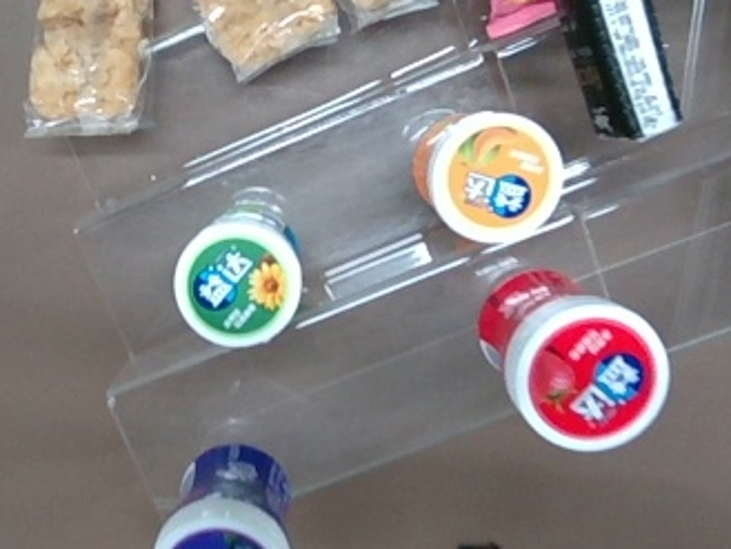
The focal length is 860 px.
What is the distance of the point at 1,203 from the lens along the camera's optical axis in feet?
1.703

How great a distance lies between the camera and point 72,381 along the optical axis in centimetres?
54.1

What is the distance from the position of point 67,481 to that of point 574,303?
38.1 cm

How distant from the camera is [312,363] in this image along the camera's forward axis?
547 millimetres

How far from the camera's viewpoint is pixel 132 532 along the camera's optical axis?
22.04 inches

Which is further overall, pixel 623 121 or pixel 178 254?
pixel 178 254

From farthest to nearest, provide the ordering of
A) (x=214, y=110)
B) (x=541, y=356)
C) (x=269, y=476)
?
(x=214, y=110)
(x=269, y=476)
(x=541, y=356)

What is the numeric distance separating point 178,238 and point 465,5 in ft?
0.732

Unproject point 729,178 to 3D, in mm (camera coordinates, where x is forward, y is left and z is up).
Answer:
(535, -215, 57)

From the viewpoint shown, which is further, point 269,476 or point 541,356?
point 269,476

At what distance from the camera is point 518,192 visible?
0.366 metres

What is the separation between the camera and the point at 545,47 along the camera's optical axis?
51.9 cm

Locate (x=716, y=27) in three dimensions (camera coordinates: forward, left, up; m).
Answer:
(0.523, -0.204, 0.145)

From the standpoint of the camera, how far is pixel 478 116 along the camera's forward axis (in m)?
0.361

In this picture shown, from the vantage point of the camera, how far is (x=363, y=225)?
1.748 feet

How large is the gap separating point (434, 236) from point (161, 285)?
0.174 metres

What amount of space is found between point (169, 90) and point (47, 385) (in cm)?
20.7

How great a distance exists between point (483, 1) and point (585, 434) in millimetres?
291

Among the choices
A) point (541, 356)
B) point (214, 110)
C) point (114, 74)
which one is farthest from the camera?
point (214, 110)

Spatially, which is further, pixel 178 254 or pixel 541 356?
pixel 178 254

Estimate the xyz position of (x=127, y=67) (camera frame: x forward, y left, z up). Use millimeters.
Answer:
(459, 131, 114)

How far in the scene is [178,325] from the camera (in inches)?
21.20

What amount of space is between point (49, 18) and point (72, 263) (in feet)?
0.496
